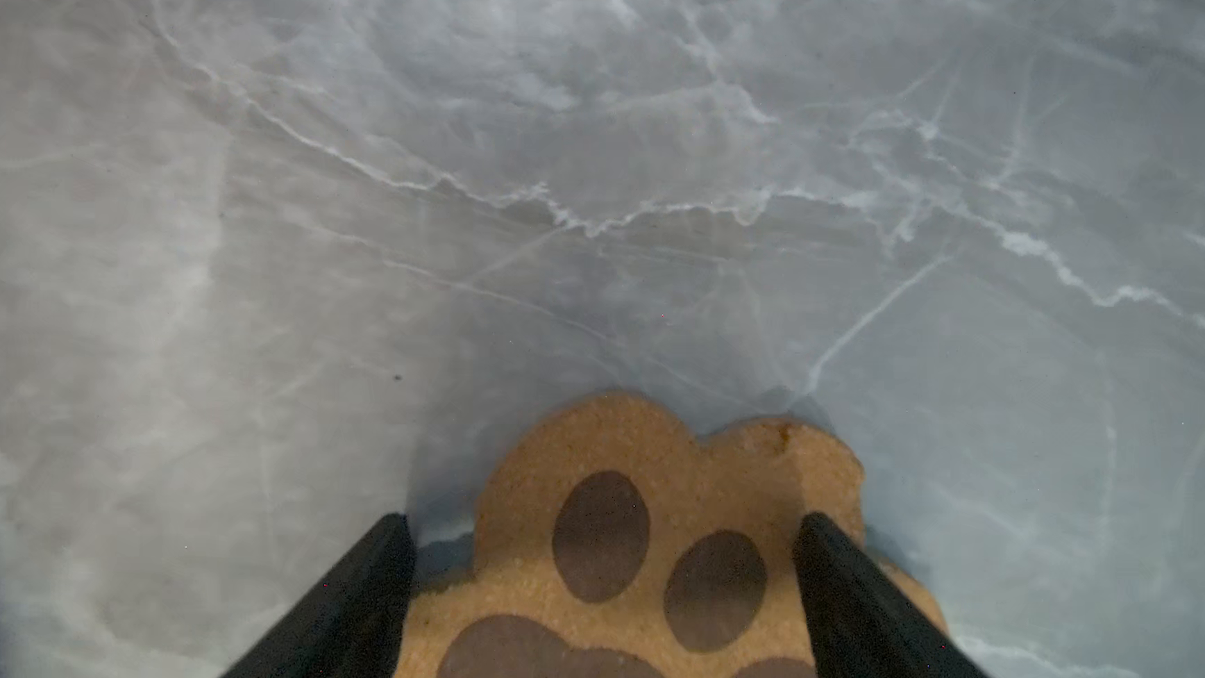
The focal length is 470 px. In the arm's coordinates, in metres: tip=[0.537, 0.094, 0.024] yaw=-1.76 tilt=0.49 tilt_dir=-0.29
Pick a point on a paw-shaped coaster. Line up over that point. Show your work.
Paw-shaped coaster: at (647, 438)
Going straight down, the gripper lands at: (605, 524)
Offset right in the picture: about 0.009 m
Offset up in the picture: about 0.017 m
Picture right, in the arm's axes = (cos(yaw), sin(yaw)) = (cos(-1.76), sin(-1.76)) = (-0.188, -0.982)
Picture up, in the arm's axes = (-sin(yaw), cos(yaw)) = (0.982, -0.188)
Move = offset right * picture right + offset up * picture up = 0.009 * (-0.188, -0.982) + 0.017 * (0.982, -0.188) = (0.015, -0.012) m
Goal = tip + move = (0.537, 0.094) + (0.015, -0.012) = (0.552, 0.082) m
Length of the move = sqrt(0.015^2 + (-0.012)^2) = 0.019 m
Lined up before moving (within 0.02 m)? 0.019 < 0.02, so yes
